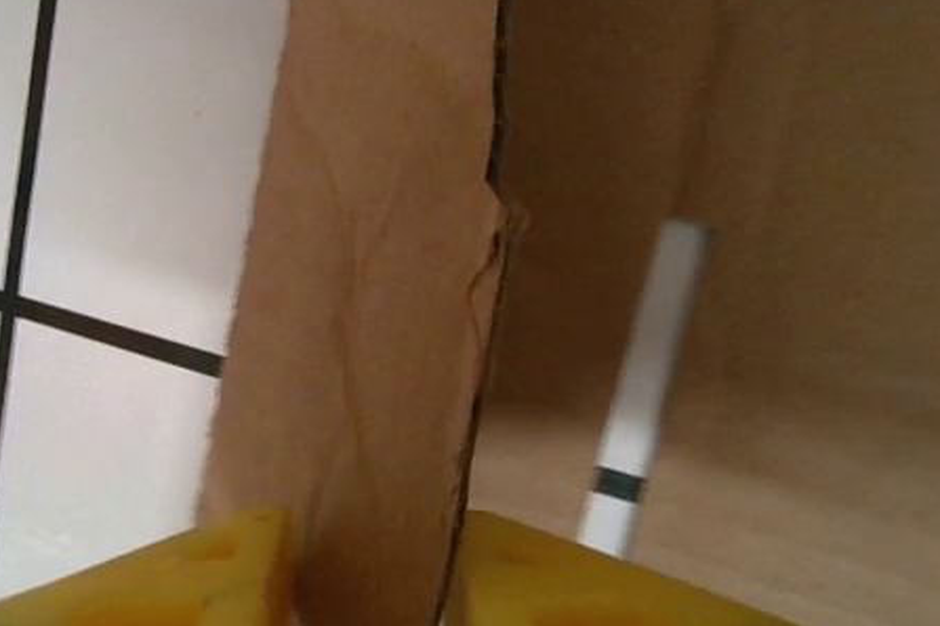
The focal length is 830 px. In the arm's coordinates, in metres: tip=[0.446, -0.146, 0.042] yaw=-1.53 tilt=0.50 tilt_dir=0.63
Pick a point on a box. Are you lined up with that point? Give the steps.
Box: at (579, 26)
Where the gripper would land: (366, 548)
Error right in the picture ≈ 0.021 m
Error up in the picture ≈ 0.063 m
Picture right, in the arm's axes = (cos(yaw), sin(yaw)) = (cos(-1.53), sin(-1.53)) = (0.041, -0.999)
Picture up, in the arm's axes = (-sin(yaw), cos(yaw)) = (0.999, 0.041)
Move = error right × picture right + error up × picture up = 0.021 × (0.041, -0.999) + 0.063 × (0.999, 0.041) = (0.064, -0.018) m
Target = tip + move = (0.446, -0.146) + (0.064, -0.018) = (0.510, -0.164) m
Length of the move = √(0.064² + (-0.018)²) = 0.066 m
Lined up (within 0.02 m)? 0.066 ≥ 0.02, so no
